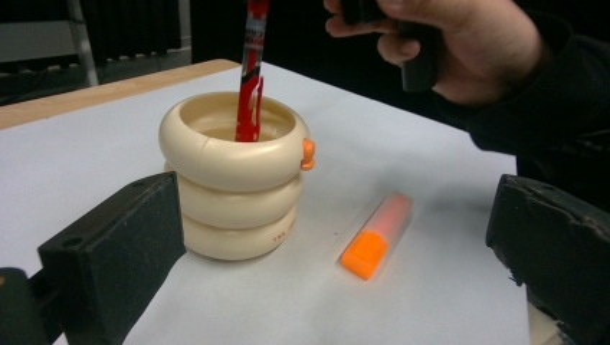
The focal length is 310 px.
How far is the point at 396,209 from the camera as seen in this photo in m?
0.297

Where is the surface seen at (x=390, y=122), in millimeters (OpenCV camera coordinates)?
(139, -81, 507)

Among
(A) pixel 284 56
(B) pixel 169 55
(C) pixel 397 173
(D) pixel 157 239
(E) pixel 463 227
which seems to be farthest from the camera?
(B) pixel 169 55

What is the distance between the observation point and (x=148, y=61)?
227.0 centimetres

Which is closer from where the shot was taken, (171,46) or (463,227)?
(463,227)

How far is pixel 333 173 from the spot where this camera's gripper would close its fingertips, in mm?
244

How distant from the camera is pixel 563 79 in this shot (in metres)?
0.216

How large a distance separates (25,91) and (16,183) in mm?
1852

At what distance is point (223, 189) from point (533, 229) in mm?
156

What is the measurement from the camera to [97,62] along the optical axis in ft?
6.774

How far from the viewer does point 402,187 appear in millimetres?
357

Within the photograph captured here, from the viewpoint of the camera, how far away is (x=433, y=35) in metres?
0.220

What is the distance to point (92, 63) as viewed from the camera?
1.539 metres

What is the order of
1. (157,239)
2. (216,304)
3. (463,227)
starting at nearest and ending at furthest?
(157,239) → (216,304) → (463,227)

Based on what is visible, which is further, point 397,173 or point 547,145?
point 397,173

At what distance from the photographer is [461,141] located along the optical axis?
1.622 ft

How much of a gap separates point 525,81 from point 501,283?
0.540ft

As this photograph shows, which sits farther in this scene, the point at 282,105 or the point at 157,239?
the point at 282,105

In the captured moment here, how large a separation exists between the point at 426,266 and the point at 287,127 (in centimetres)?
16.6

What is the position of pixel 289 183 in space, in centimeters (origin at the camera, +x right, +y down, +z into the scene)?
(-1.0, 0.7, 21.5)

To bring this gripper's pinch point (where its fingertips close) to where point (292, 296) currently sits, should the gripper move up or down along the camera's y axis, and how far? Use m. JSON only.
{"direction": "down", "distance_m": 0.079}

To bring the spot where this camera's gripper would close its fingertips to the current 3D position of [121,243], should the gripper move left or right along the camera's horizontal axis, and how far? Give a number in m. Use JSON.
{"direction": "left", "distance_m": 0.046}

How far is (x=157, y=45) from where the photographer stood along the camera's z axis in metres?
2.370

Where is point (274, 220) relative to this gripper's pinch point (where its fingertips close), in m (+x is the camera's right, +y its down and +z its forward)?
(-0.031, 0.026, 0.106)

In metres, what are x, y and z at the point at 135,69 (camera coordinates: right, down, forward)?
(-1.152, -0.705, 2.117)

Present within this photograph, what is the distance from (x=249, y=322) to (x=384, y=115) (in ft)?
1.376

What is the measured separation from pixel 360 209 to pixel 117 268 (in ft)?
0.885
